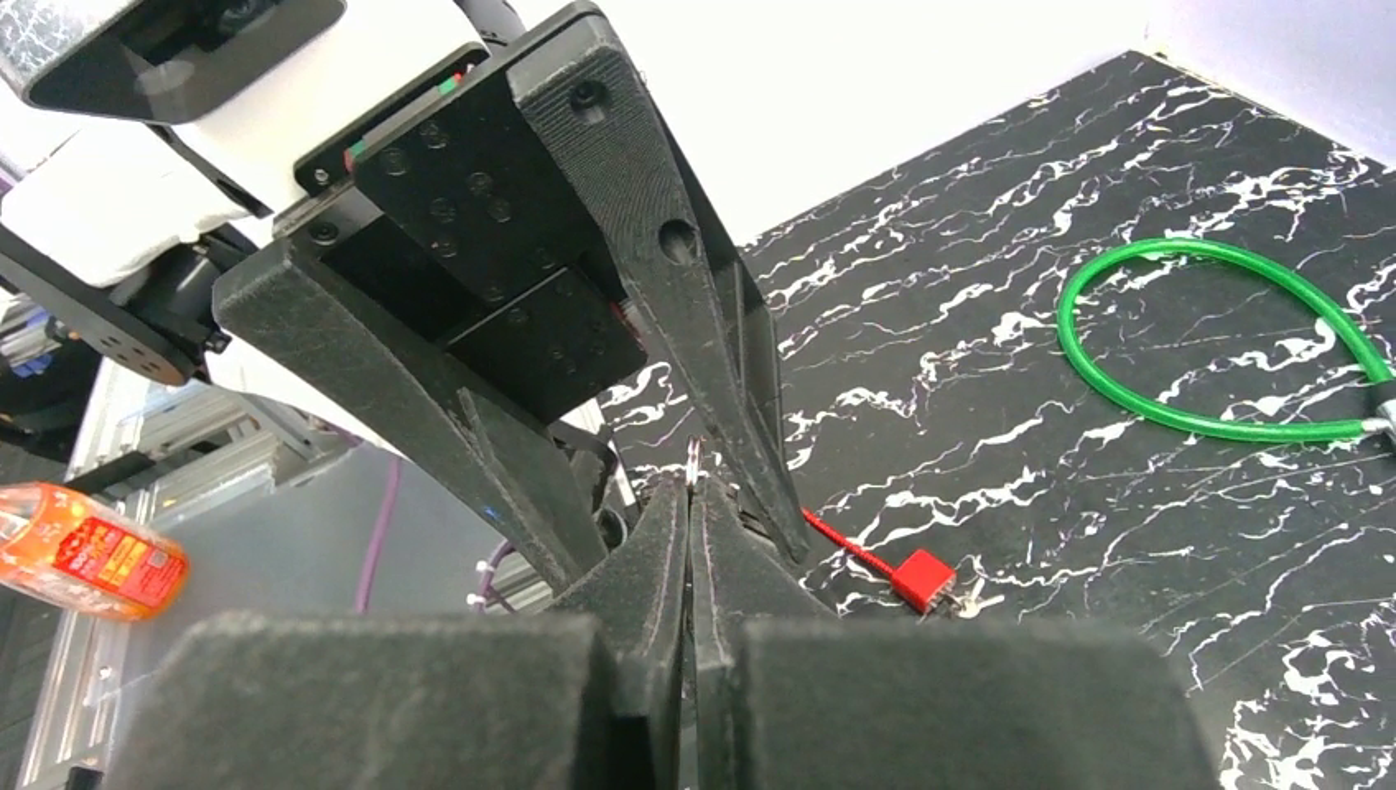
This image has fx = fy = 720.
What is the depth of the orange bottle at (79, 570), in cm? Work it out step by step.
Physical size ≈ 9.7 cm
Edges: (66, 608), (102, 506)
Size in the image = √((102 - 66)² + (608 - 506)²) = 108 px
Distance from the camera = focal length · physical size / size in the image = 720 · 9.7 / 108 = 64.7 cm
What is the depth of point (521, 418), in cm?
19.1
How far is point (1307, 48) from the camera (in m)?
0.65
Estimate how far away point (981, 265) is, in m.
0.66
